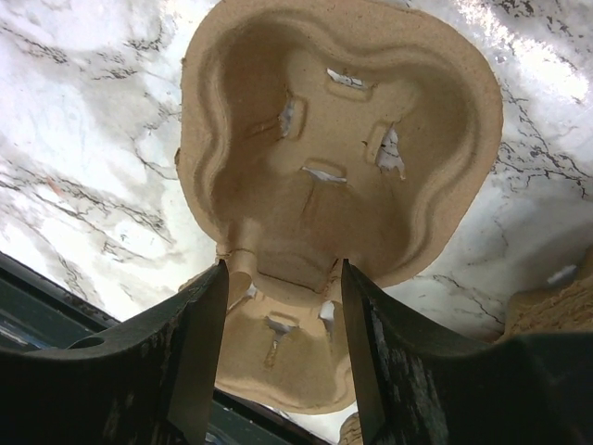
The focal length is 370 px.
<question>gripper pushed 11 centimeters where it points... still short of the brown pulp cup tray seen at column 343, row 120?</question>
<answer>Nope.</answer>
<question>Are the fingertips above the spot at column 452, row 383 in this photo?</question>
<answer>Yep.</answer>
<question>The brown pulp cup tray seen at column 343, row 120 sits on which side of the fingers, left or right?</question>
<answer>Right.</answer>
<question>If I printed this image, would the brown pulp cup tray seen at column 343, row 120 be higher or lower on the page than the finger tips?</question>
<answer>Higher.</answer>
